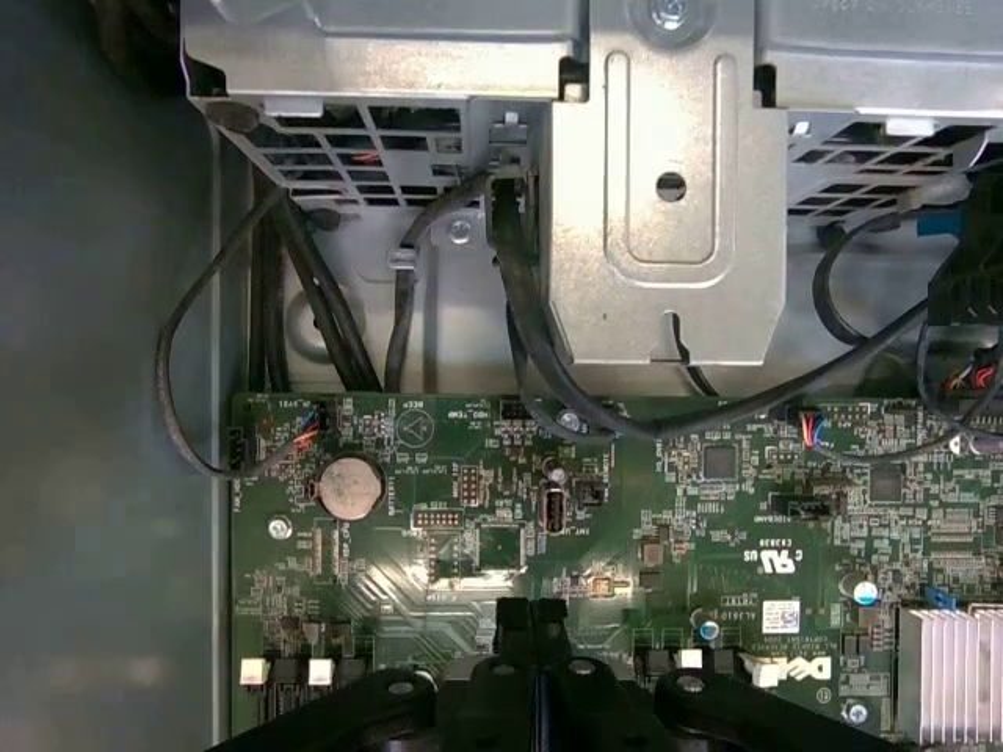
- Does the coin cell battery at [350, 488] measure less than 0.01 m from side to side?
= No.
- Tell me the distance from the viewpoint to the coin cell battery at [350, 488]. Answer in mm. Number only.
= 198
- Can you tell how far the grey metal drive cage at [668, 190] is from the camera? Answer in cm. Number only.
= 12.6
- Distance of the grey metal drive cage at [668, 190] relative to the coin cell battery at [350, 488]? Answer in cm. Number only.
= 13.1
